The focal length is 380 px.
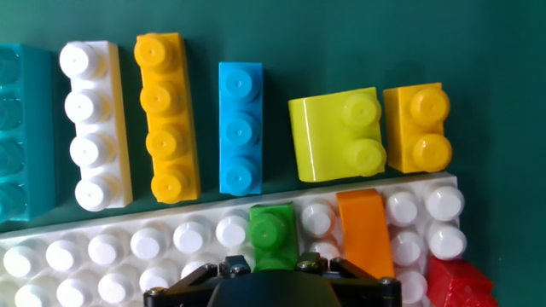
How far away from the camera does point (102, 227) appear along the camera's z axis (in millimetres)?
302

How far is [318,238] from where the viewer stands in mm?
299

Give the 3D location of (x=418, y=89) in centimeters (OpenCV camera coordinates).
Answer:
(10.1, -5.0, 27.4)

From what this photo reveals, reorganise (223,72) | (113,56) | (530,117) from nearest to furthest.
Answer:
(223,72) < (113,56) < (530,117)

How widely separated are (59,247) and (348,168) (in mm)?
228

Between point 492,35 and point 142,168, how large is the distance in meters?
0.31

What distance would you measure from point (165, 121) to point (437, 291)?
248 millimetres

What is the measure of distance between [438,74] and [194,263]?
24.7 centimetres

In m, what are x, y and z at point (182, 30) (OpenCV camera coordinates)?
(-0.074, -0.102, 0.308)

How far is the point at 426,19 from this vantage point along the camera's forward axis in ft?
1.01

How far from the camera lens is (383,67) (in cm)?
31.4

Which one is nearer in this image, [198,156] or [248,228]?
[248,228]

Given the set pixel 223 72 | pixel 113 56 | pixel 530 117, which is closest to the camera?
pixel 223 72

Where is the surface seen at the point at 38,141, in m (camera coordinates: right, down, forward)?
(-0.183, -0.013, 0.298)

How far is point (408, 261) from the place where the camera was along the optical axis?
30.7 centimetres

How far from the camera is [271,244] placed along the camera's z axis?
10.86 inches

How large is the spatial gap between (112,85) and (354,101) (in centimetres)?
18.3

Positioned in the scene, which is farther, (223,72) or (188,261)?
(188,261)

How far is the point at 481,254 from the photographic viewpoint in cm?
34.1

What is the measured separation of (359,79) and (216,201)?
0.15 meters

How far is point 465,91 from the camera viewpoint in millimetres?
318

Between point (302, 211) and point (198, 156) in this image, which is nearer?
point (302, 211)

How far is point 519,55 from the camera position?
315mm
